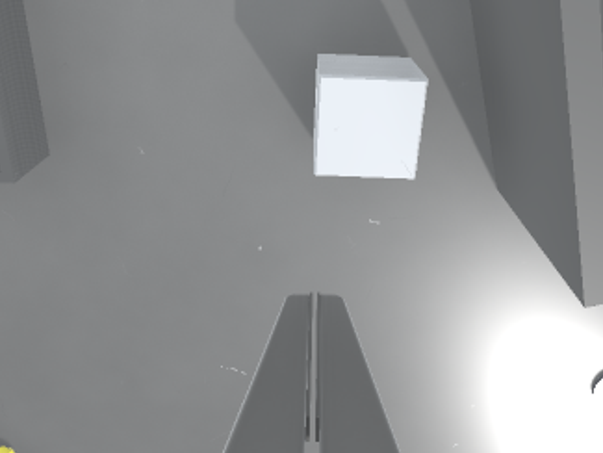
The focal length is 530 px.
Input: How much should the claw move across and up or down to aim at the cube (m)? Return JSON. Positive means left and down.
Output: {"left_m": -0.016, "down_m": -0.021}
Input: Is point column 143, row 242 less than 0.07 m away from the gripper tips or not? Return JSON.
Output: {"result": false}
Input: How far ahead of the fingertips is the cube, measured along the gripper's pointing direction (m)? Return JSON.
Output: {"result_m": 0.064}
